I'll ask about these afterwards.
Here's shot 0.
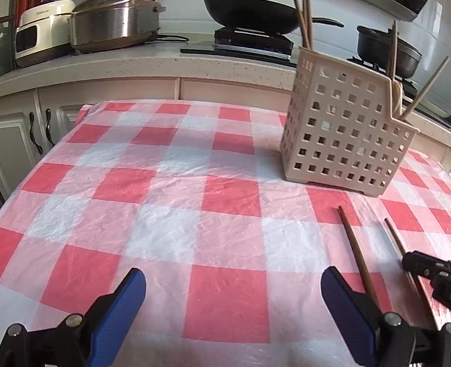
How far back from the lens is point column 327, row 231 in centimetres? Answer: 21.3
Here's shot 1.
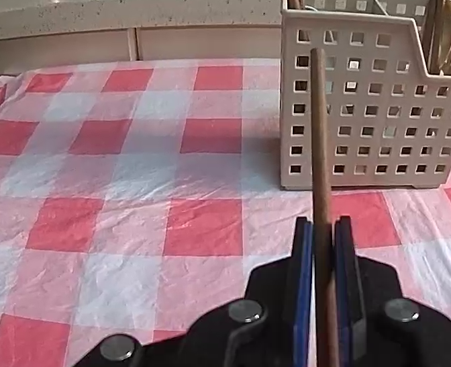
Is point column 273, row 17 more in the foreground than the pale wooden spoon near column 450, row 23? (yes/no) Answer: No.
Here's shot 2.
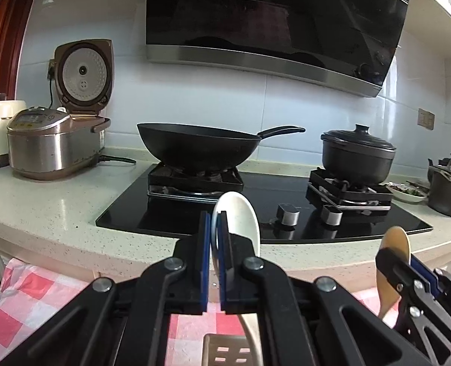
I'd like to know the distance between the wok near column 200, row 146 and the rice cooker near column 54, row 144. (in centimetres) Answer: 38.1
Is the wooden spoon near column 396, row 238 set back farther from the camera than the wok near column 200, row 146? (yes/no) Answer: No.
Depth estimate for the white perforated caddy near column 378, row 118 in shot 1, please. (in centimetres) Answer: 27.4
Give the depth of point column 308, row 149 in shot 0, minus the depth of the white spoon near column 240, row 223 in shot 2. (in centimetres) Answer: 10.2
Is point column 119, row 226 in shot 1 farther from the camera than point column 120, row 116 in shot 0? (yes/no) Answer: No.
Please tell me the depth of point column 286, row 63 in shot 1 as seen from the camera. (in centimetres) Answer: 25.4
